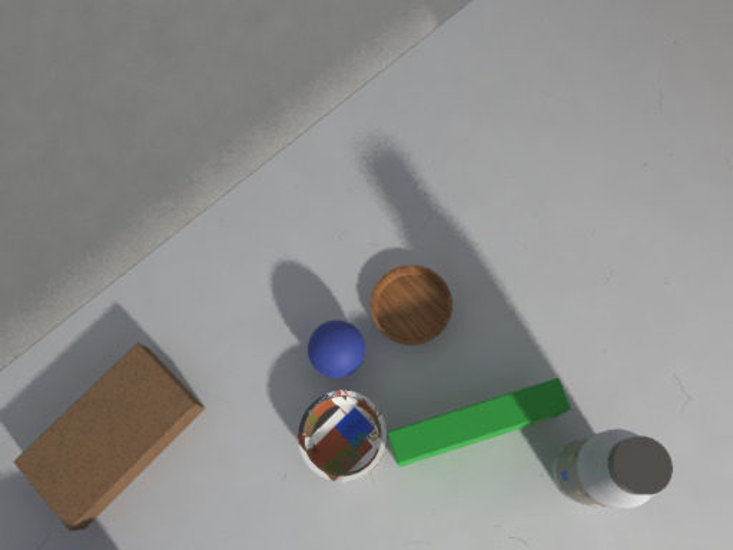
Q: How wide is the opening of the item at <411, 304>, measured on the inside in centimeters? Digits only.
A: 5.8
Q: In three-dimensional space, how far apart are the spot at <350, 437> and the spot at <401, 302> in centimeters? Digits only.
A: 10.9
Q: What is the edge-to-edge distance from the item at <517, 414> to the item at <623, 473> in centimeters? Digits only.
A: 2.0
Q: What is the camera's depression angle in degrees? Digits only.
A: 72
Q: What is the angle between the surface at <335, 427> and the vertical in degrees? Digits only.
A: 90
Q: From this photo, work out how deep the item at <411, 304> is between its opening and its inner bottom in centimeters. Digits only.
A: 0.8
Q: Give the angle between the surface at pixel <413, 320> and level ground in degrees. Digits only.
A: 0
